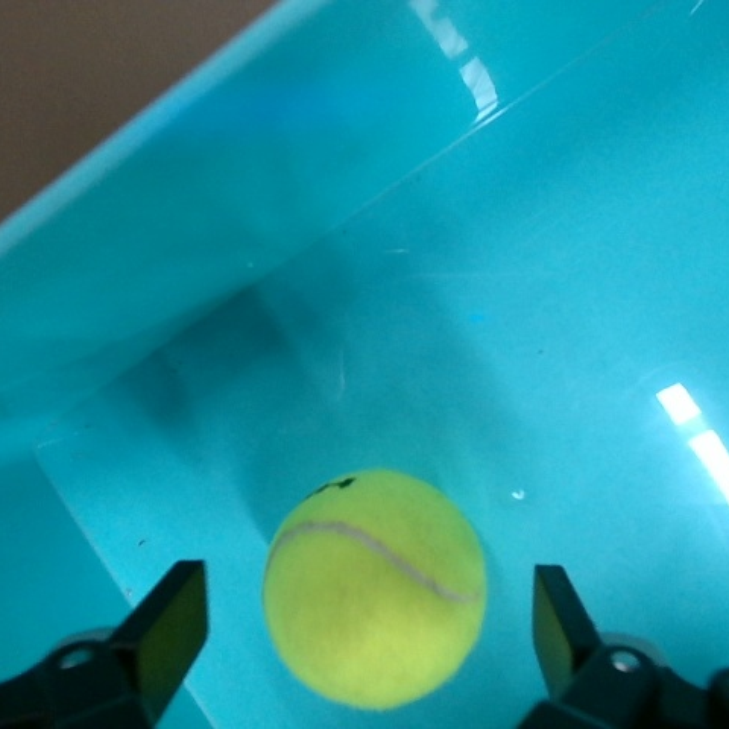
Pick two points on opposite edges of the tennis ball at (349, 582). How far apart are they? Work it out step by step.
Physical span ≈ 6.1 cm
Edge pixels: (267, 562), (482, 616)
Span in pixels = √((482 - 267)² + (616 - 562)²) = 222 px
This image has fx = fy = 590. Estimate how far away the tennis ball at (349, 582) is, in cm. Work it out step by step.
Depth = focal length · physical span / span in pixels = 590 · 6.1 / 222 = 16.2 cm
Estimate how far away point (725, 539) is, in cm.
19.0
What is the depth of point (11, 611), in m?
0.18
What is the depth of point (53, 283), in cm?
12.6
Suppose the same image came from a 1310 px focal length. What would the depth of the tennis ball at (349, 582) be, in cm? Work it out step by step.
Depth = focal length · physical span / span in pixels = 1310 · 6.1 / 222 = 36.0 cm
